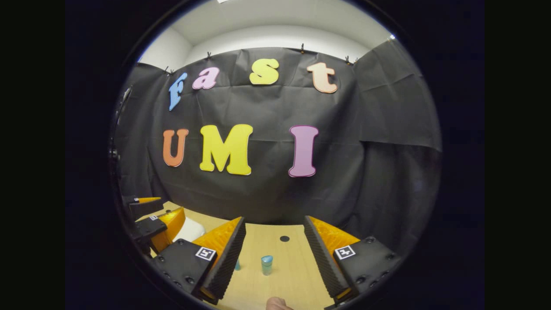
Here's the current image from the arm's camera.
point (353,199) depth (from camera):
0.840 m
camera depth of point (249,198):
0.829 m
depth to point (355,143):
0.819 m
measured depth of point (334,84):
0.772 m
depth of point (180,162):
0.842 m
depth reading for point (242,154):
0.800 m
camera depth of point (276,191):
0.821 m
